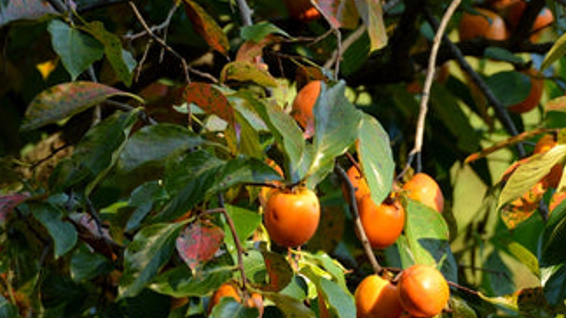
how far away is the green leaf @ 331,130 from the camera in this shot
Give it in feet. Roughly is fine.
5

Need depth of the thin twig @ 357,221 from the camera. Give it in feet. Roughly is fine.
6

